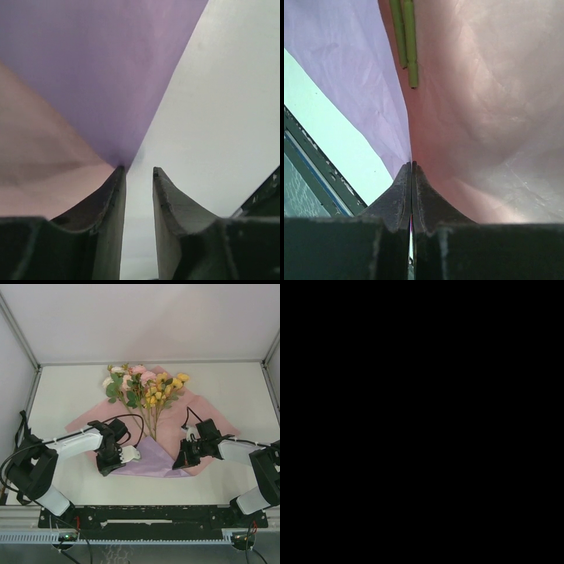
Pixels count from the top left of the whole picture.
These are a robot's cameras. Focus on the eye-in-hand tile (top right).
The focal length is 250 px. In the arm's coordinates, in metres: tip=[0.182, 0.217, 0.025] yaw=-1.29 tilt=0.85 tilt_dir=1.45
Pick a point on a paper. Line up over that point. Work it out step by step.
Paper: at (515, 116)
Going straight down, the gripper lands at: (430, 156)
Offset right in the image: about 0.045 m
Offset up in the image: about 0.045 m
Image right, in the arm's axes = (cos(yaw), sin(yaw)) = (cos(-1.29), sin(-1.29)) = (0.277, -0.961)
Image up, in the arm's axes = (-sin(yaw), cos(yaw)) = (0.961, 0.277)
Move = offset right * image right + offset up * image up = 0.045 * (0.277, -0.961) + 0.045 * (0.961, 0.277) = (0.056, -0.031) m
Target = tip + move = (0.182, 0.217) + (0.056, -0.031) = (0.238, 0.186) m
Distance to move = sqrt(0.056^2 + (-0.031)^2) = 0.064 m
Lined up before the move (within 0.02 m)? 0.064 >= 0.02, so no
